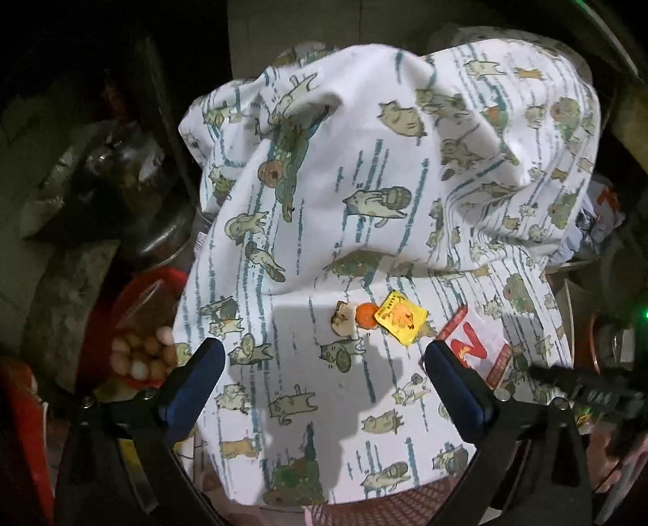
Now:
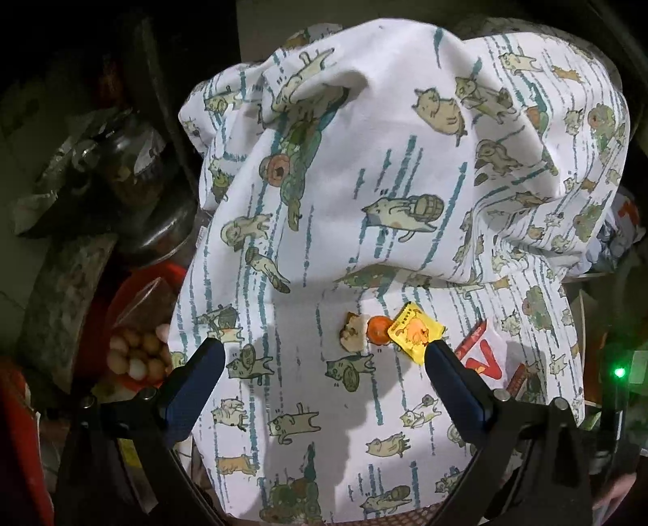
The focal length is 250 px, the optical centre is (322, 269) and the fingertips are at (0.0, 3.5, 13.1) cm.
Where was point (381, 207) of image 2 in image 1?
[358, 199]
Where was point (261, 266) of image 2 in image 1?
[258, 259]
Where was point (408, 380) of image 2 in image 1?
[396, 360]
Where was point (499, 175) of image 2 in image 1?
[464, 169]
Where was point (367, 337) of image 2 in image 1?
[356, 322]
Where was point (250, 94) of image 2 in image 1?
[248, 109]
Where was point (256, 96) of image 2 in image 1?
[254, 112]
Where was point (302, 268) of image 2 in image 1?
[296, 255]
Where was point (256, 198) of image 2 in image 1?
[255, 197]
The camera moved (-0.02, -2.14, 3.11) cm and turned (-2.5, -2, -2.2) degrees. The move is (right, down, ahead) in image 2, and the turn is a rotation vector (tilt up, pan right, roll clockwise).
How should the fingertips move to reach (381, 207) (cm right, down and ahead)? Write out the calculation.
Same point in image 1: (358, 199)
Lens distortion: small
Without the rotation = (358, 199) rotated by (2.5, 2, 2.2) degrees = (370, 188)
Disparity in y = 188 - 207 = -19 px
Pixels from centre = 188 - 269 = -81 px
Depth = (focal length × move down - pixels from centre × move ahead) / disparity = (250 × (-2.14) - (-81) × 3.11) / (-19) = (-535 - (-251.91)) / (-19) = -283.09 / (-19) = 14.9 cm
Right of the camera ≈ 3.7 cm
Down from the camera ≈ -3.9 cm
From the fingertips = (right, down, depth) - fingertips = (3.7, -3.9, 14.9) - (0.0, 3.5, 13.1) = (3.7, -7.4, 1.8) cm
Between the fingers? no
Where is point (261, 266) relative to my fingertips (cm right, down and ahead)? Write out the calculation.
Same point in image 1: (258, 259)
Lens distortion: small
Without the rotation = (258, 259) rotated by (2.5, 2, 2.2) degrees = (268, 246)
Disparity in y = 246 - 266 = -20 px
Pixels from centre = 246 - 269 = -23 px
Depth = (focal length × move down - pixels from centre × move ahead) / disparity = (250 × (-2.14) - (-23) × 3.11) / (-20) = (-535 - (-71.53)) / (-20) = -463.47 / (-20) = 23.2 cm
Right of the camera = (x - centre x) × depth / focal length = (261 - 322) × 23.2 / 250 = -5.7 cm
Down from the camera = (y - centre y) × depth / focal length = (266 - 269) × 23.2 / 250 = -0.3 cm
From the fingertips = (right, down, depth) - fingertips = (-5.7, -0.3, 23.2) - (0.0, 3.5, 13.1) = (-5.7, -3.8, 10.1) cm
Between the fingers? no
